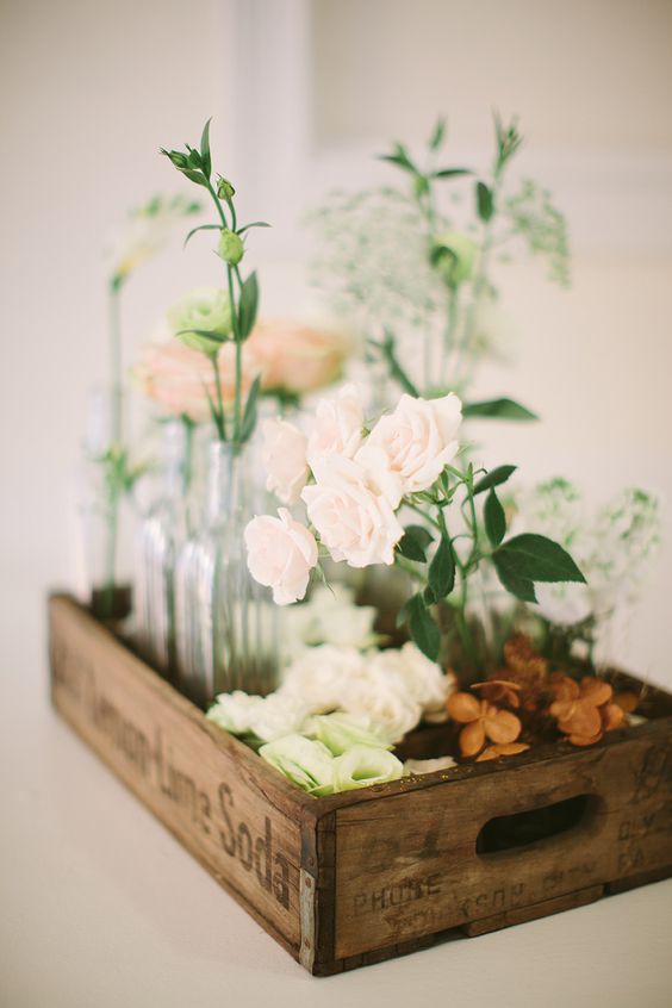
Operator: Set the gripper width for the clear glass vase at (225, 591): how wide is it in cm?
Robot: ~6.6 cm.
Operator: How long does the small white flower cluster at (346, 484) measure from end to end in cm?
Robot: ~15.6 cm.
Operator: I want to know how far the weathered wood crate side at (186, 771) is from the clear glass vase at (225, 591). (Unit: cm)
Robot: ~13.2 cm.
